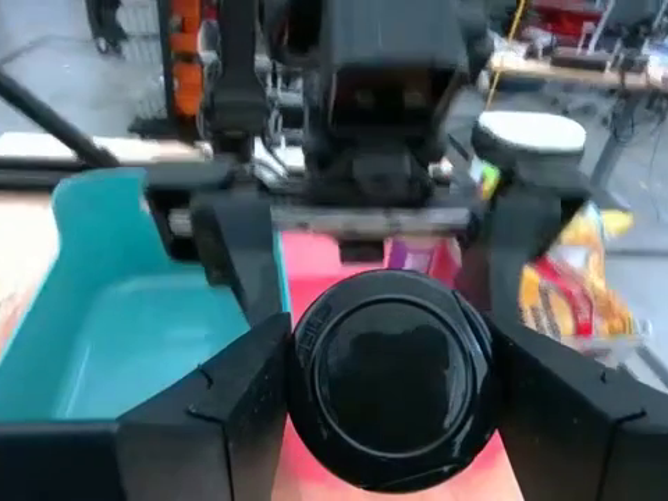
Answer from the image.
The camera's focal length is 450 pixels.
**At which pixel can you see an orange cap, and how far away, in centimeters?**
not found

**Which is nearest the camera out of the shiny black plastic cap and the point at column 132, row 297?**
the shiny black plastic cap

